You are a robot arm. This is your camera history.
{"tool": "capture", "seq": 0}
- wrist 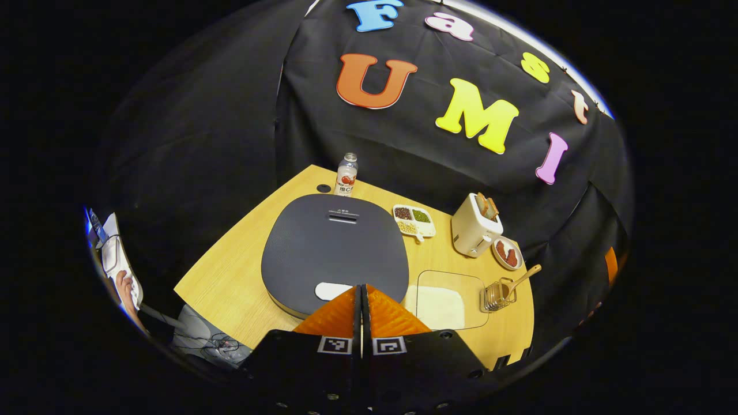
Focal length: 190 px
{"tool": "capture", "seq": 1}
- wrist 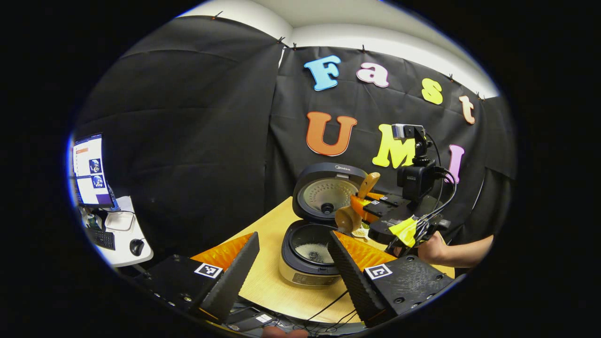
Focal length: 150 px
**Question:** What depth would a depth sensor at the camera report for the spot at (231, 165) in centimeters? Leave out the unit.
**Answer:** 85.1

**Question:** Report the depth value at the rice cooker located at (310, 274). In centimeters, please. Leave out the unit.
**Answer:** 26.6

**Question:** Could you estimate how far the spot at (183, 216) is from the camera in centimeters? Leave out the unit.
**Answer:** 65.9

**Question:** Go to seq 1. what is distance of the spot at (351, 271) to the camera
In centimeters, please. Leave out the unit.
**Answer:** 7.6

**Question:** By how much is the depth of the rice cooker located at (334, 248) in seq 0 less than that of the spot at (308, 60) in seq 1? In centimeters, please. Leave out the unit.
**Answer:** 56.6

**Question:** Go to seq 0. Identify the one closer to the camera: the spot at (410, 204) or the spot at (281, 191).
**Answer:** spot at (281, 191)

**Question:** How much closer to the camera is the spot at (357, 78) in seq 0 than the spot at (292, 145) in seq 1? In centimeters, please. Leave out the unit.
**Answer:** 40.9

